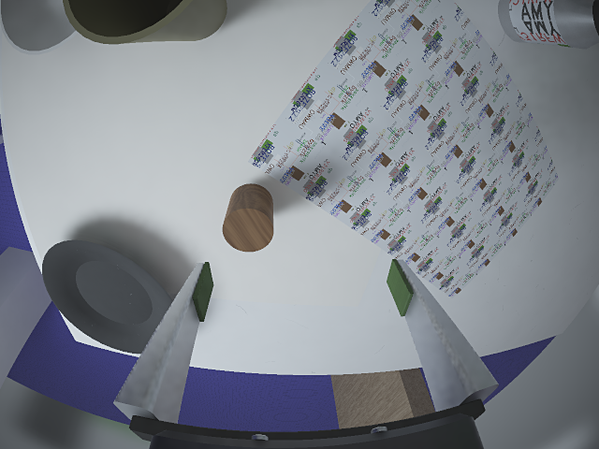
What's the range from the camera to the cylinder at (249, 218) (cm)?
About 18.4 centimetres.
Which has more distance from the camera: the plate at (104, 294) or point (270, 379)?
I think point (270, 379).
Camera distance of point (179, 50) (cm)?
15.8 centimetres or so.
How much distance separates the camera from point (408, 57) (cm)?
I'd say 17.4 centimetres.
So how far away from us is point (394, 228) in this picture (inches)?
Somewhere near 9.9 inches.
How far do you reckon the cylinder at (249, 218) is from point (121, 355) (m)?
~2.491 metres
